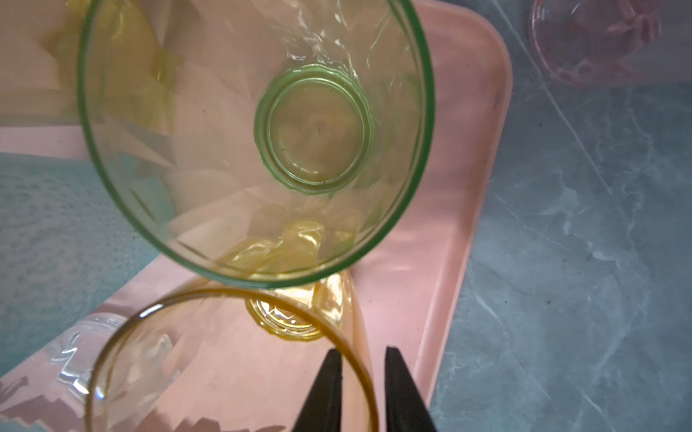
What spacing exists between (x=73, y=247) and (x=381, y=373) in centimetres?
16.7

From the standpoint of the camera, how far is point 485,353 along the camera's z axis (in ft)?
0.597

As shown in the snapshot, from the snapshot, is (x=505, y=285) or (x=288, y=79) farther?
(x=505, y=285)

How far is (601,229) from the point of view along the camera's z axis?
162 millimetres

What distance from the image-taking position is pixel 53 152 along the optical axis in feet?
0.538

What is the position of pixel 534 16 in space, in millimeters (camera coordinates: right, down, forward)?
(100, -100, 139)

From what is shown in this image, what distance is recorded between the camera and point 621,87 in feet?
0.474

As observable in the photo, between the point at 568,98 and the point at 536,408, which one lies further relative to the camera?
the point at 536,408

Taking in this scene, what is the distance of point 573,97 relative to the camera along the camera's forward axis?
0.147 m

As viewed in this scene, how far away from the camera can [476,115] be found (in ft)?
0.486

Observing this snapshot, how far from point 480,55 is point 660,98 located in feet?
0.352

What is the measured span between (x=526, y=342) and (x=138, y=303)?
245 mm

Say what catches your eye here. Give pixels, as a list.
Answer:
- green glass (315, 130)
- short amber glass (224, 372)
- pink glass (635, 27)

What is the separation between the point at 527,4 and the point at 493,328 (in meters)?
0.177

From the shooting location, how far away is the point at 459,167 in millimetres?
154

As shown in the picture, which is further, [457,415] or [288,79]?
[457,415]

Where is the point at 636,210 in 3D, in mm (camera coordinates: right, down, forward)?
(174, -3, 158)

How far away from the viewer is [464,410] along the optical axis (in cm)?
19.2
